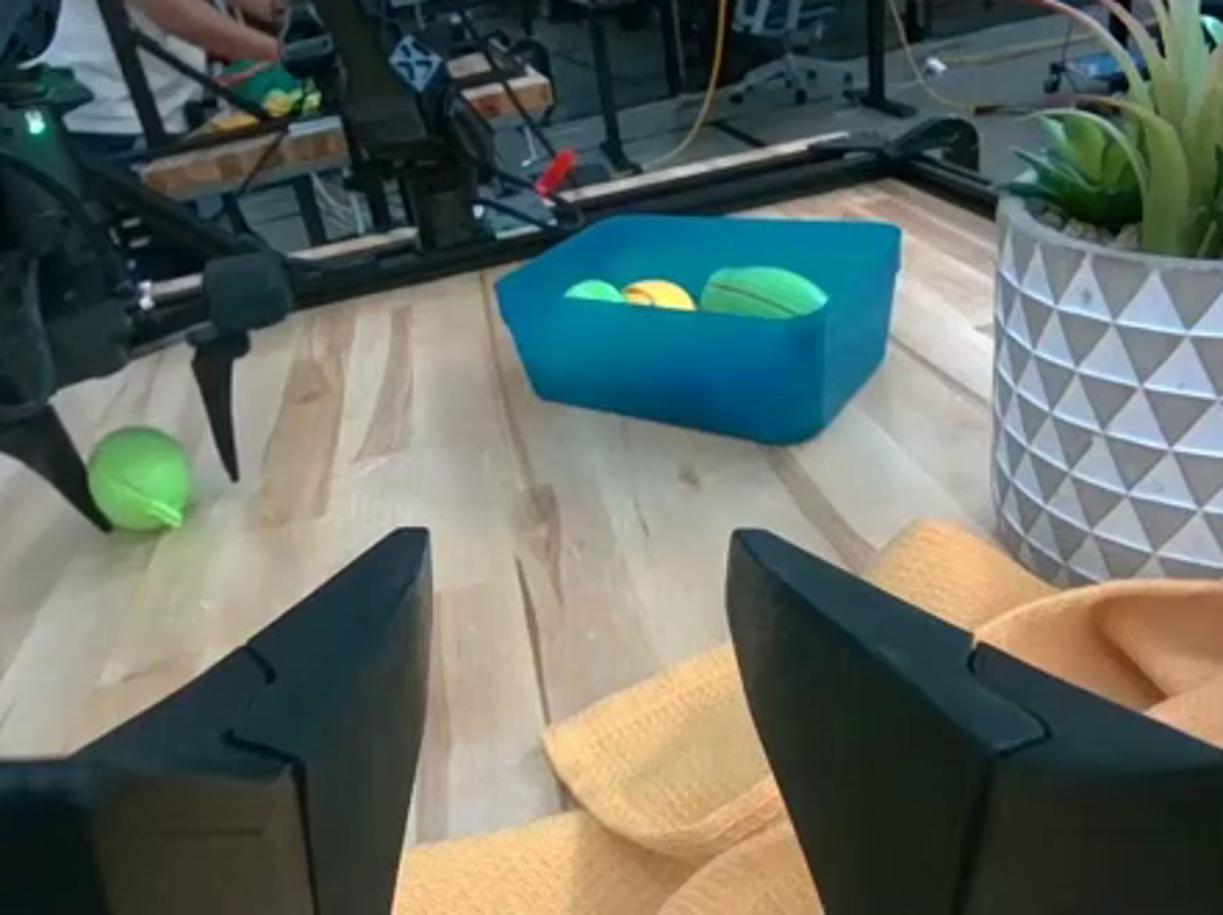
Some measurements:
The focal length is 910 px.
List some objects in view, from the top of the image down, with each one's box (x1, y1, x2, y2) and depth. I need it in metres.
- green succulent plant: [1007, 116, 1143, 230]; 0.277 m
- blue plastic bin: [496, 216, 901, 444]; 0.397 m
- yellow toy: [621, 280, 696, 311]; 0.480 m

